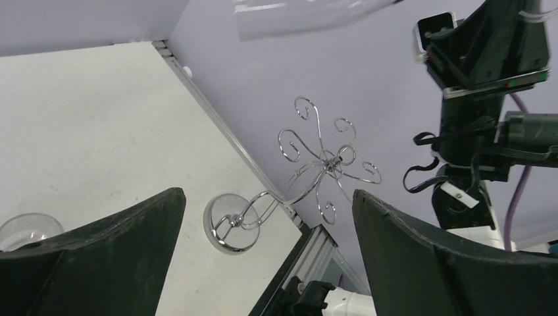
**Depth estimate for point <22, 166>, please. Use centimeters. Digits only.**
47.1

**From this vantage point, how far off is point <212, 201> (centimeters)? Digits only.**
67.0

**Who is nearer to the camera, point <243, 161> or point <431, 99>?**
point <431, 99>

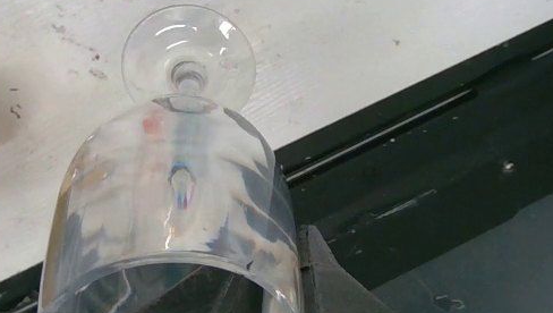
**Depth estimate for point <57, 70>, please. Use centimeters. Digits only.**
34.2

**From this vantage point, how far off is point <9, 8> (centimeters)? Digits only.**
32.4

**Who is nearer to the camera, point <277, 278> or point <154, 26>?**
point <277, 278>

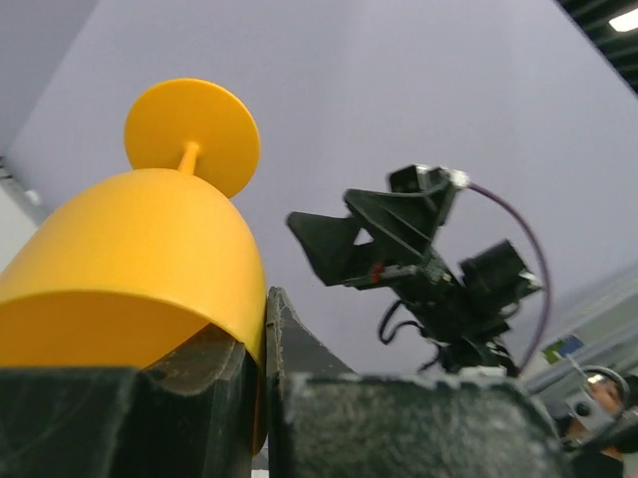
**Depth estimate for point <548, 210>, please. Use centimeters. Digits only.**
77.8

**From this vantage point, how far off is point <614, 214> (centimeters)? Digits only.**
76.6

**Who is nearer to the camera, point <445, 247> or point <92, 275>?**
point <92, 275>

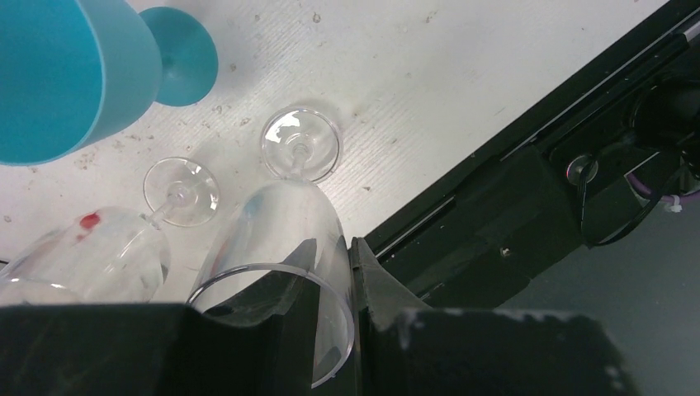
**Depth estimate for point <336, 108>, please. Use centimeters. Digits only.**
30.9

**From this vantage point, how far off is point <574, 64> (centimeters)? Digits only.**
30.5

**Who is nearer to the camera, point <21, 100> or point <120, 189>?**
point <21, 100>

